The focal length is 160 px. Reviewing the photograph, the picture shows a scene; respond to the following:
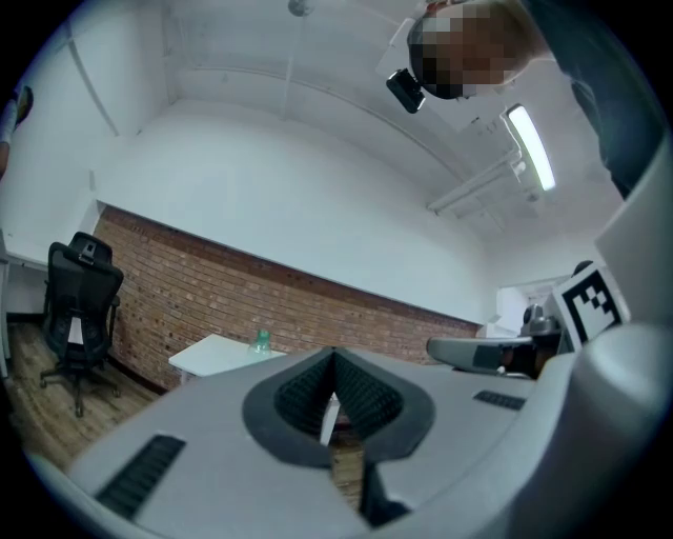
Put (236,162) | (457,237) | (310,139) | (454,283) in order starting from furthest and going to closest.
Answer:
(457,237), (454,283), (310,139), (236,162)

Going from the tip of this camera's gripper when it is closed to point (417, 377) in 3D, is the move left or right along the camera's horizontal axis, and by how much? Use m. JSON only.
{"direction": "right", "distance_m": 0.032}

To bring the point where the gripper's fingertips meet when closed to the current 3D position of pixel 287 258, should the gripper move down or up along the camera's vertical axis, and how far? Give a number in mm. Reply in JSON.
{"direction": "up", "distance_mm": 145}

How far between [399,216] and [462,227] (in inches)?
63.05

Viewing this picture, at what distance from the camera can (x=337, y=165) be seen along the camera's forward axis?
60.27 inches

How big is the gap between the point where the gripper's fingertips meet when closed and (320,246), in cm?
122.0

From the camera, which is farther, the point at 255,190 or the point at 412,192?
the point at 412,192

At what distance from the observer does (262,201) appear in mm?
1188

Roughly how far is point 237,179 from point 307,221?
0.74 meters

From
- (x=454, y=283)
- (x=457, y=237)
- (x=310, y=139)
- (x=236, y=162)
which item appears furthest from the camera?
(x=457, y=237)

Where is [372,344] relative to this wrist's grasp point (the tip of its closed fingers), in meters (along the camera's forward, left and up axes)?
(1.345, -0.367, -0.679)

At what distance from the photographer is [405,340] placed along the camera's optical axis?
1.60 metres

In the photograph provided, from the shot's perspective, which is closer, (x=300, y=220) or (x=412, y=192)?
(x=300, y=220)

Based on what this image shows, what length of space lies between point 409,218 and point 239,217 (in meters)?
1.80

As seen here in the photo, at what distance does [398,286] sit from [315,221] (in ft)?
3.29

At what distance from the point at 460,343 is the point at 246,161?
177.9cm

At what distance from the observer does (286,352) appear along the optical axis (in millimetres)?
1182

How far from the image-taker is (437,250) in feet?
6.17

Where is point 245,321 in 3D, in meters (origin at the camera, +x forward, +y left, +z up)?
(1.120, 0.698, -0.402)

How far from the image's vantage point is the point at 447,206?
1.87 metres

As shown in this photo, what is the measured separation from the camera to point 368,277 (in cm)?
140.9

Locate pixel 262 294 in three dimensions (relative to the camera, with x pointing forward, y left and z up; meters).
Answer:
(1.205, 0.580, -0.192)

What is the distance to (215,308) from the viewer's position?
3.454ft

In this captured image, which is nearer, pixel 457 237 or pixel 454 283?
pixel 454 283

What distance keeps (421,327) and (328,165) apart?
83.23 inches

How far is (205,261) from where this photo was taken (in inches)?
42.66

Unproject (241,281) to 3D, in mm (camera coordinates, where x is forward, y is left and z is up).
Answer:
(1164, 746, -90)
